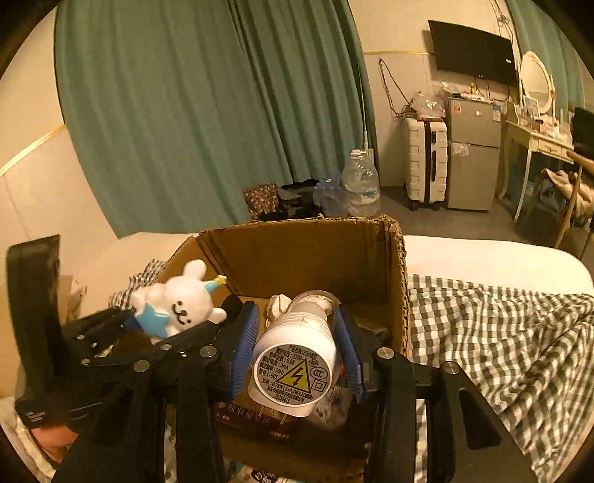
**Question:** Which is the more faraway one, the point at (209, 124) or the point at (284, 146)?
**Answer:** The point at (284, 146)

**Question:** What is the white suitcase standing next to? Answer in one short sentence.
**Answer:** The white suitcase is next to a grey fridge.

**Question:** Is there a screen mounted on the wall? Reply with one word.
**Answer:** Yes

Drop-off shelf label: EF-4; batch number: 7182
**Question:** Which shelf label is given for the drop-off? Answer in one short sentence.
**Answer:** The drop-off shelf label is EF-4.

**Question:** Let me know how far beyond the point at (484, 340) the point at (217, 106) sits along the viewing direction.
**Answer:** Approx. 104.0 centimeters

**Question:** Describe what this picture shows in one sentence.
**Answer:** A black gripper with blue pads holds a white cylindrical object with a warning label over an open cardboard box on a bed, with a curtained room behind it.

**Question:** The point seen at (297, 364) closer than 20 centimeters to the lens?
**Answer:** Yep

